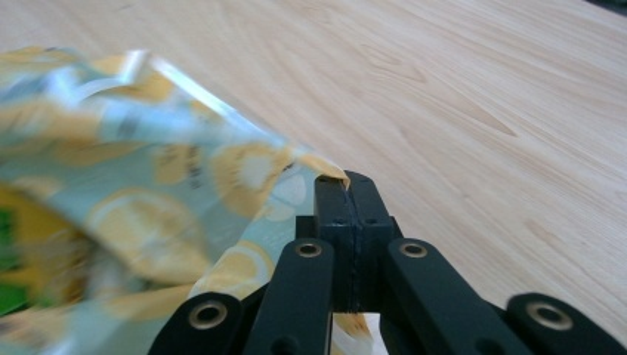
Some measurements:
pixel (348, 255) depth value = 8.0 cm
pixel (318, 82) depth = 23.8 cm
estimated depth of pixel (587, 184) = 19.3 cm
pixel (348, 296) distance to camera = 8.0 cm
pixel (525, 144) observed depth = 20.8 cm
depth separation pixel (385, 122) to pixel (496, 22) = 5.7 cm
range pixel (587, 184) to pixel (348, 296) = 19.5 cm
